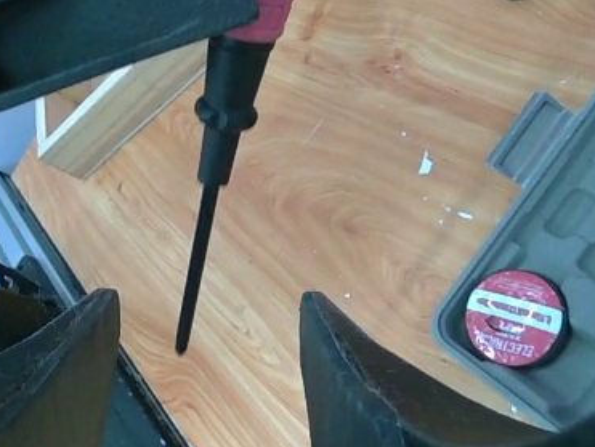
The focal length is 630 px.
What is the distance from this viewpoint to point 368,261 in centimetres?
36.3

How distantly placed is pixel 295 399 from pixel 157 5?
0.270 m

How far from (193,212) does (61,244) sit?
0.587 feet

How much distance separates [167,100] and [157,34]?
42.2 centimetres

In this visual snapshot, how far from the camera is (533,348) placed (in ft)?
0.901

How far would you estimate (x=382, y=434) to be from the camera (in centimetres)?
7.2

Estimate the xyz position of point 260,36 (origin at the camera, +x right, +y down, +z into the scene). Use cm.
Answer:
(-0.9, -4.2, 14.0)

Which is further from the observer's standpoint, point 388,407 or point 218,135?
point 218,135

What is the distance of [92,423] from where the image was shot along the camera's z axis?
0.118 metres

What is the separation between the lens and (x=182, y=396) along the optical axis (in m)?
0.411

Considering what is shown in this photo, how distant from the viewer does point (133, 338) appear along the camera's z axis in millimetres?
462

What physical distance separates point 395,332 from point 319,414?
0.223 m

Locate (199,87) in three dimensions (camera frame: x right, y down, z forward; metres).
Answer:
(-0.084, -0.116, 0.528)

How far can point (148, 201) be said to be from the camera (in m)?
0.513

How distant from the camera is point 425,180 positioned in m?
0.360

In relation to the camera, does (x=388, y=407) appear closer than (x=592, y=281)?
Yes

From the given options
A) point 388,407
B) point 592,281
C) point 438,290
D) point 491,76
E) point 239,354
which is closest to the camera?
point 388,407

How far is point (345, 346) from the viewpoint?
10.8 centimetres

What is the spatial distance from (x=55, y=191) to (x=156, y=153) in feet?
0.513

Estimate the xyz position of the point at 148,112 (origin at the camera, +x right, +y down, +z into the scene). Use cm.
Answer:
(-13.4, -9.9, 54.8)

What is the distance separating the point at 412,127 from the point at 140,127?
0.279 metres

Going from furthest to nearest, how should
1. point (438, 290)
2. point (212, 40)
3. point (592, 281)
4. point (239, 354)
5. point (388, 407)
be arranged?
point (239, 354) → point (438, 290) → point (592, 281) → point (212, 40) → point (388, 407)

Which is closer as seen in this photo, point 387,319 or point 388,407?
point 388,407
